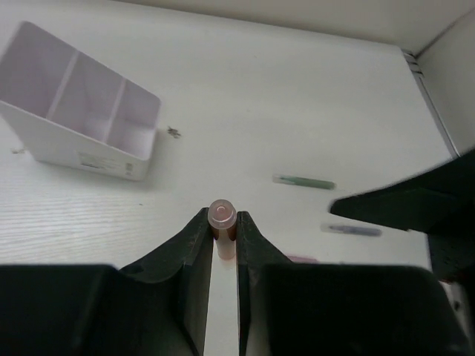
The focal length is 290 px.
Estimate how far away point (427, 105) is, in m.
0.748
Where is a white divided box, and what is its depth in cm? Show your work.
Pixel: (78, 115)
Endpoints: (46, 161), (103, 65)
Size in the image = sqrt((103 - 46)**2 + (161 - 65)**2) = 112 px
Physical size ~ 13.5 cm
Depth = focal length * physical size / size in the image = 290 * 13.5 / 112 = 35.0 cm
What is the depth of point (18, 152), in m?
0.354
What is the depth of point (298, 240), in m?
0.442
